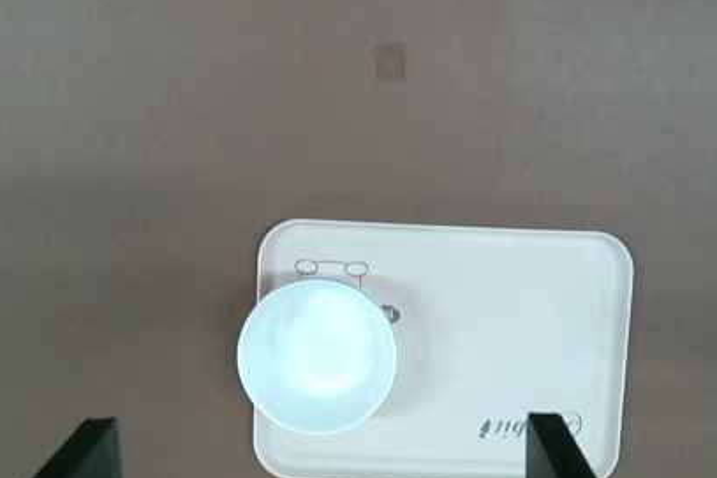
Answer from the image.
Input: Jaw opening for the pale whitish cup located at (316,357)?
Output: Roughly 11.8 cm.
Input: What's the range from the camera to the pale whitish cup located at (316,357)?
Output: I'd estimate 55.1 cm.
